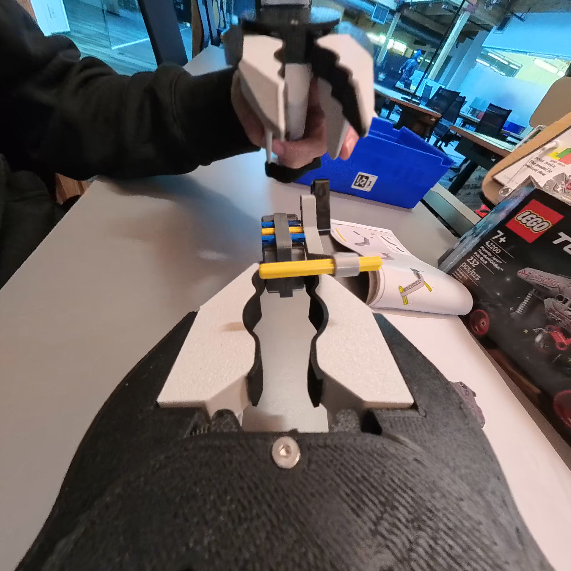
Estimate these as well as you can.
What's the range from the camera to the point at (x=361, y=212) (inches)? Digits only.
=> 16.6
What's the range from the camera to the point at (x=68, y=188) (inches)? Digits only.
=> 25.2
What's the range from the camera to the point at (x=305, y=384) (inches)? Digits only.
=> 7.1
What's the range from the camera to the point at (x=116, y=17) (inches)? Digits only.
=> 152.5
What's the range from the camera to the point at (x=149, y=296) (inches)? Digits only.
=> 7.7
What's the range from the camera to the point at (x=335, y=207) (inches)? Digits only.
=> 16.0
